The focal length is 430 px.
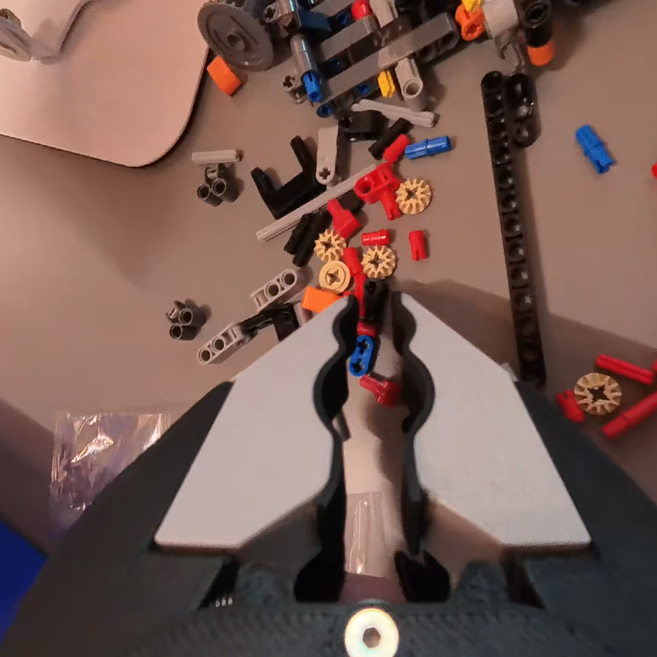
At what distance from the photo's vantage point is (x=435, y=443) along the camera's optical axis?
0.077 meters

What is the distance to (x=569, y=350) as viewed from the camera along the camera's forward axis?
126 mm

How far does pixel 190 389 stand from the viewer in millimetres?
192

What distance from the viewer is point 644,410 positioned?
0.365 feet

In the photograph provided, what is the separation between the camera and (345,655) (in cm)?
4.7

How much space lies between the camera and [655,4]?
0.405ft

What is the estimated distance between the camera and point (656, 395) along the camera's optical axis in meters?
0.111

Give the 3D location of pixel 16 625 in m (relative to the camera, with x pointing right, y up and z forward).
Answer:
(-0.039, -0.038, 0.057)

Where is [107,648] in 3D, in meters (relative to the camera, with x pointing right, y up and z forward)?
(-0.026, -0.039, 0.054)

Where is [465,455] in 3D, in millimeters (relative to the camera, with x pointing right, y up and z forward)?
(25, -23, 74)

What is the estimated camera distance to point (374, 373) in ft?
0.508

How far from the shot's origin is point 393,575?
146mm
